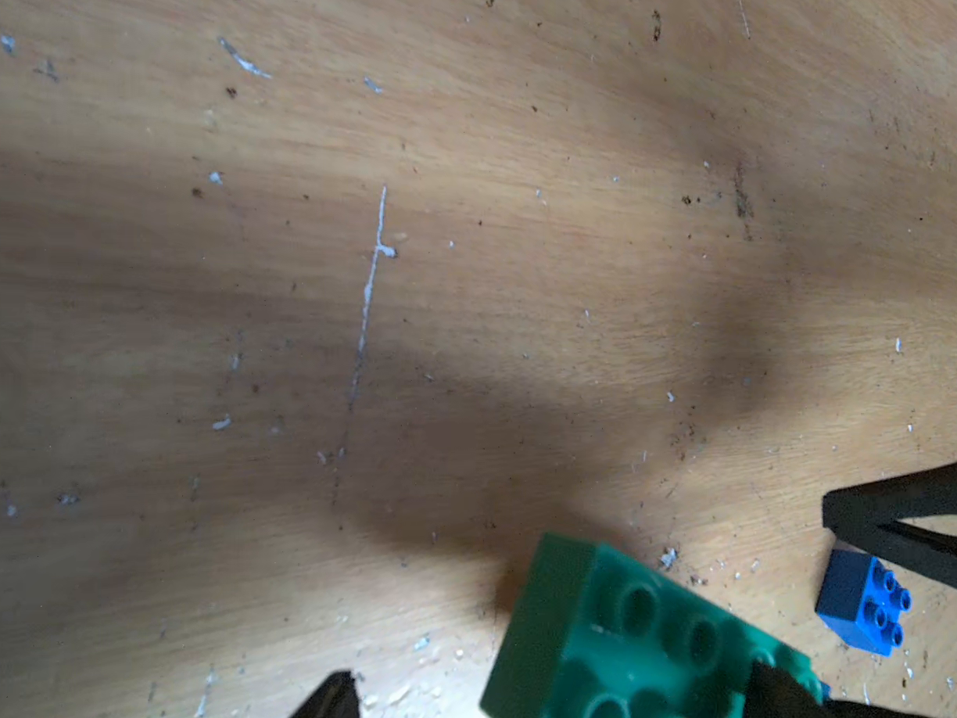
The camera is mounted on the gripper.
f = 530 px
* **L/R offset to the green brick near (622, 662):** right 15 mm
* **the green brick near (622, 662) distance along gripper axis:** 6 mm
